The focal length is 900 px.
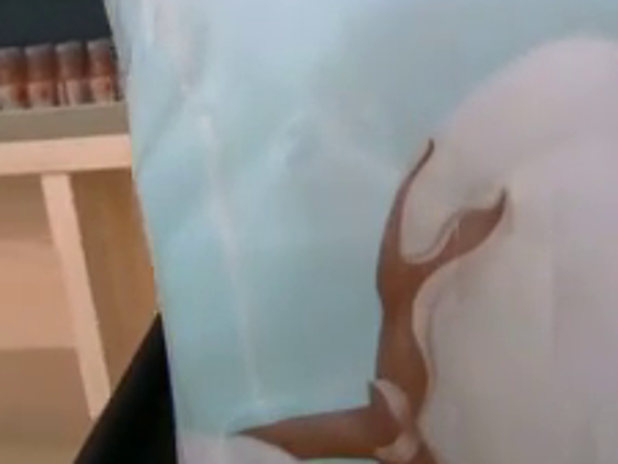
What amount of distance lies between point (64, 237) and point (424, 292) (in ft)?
1.645

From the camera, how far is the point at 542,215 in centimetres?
6.6

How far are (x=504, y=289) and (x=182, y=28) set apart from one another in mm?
35

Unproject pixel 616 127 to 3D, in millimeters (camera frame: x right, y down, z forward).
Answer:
(23, -8, 66)

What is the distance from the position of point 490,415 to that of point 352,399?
0.034ft

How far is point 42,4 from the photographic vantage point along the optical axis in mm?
2298

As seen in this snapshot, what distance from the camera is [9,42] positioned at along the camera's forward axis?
235.4cm

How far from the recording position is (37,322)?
0.688 metres

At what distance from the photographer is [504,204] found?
0.217ft

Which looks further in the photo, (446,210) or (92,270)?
(92,270)

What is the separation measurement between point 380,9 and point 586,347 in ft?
0.098

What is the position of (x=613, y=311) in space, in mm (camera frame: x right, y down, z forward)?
(23, 6, 66)

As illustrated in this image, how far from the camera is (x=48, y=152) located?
0.533m

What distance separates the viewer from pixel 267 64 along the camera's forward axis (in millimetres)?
72

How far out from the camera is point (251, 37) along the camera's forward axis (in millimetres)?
73

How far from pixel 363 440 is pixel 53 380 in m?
0.603

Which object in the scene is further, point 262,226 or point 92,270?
point 92,270

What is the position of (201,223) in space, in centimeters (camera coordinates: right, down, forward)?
(-0.9, -0.1, 7.4)

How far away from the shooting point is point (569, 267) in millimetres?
66
